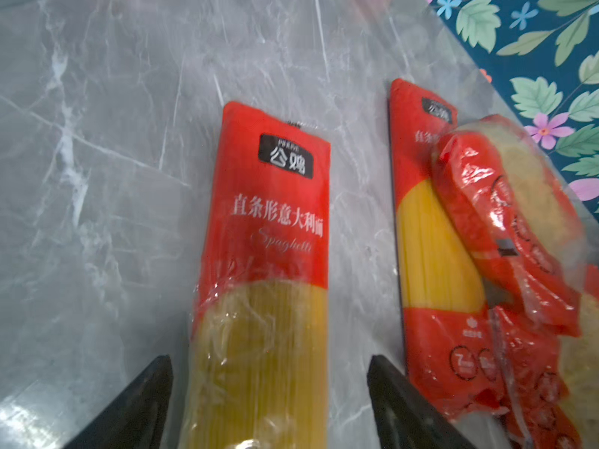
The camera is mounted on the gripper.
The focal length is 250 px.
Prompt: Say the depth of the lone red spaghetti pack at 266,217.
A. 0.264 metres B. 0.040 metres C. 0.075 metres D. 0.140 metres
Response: D.

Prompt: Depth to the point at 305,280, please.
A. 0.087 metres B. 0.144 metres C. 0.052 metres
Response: B.

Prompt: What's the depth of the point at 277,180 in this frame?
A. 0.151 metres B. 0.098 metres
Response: A.

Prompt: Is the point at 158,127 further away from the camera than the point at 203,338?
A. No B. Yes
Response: B.

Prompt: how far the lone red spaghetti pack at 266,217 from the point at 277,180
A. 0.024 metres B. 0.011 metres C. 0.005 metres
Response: A.

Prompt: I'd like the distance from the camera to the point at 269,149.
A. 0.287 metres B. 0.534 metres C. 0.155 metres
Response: C.

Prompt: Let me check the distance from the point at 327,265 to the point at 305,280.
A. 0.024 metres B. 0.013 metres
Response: A.

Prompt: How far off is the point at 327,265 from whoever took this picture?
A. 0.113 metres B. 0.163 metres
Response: B.

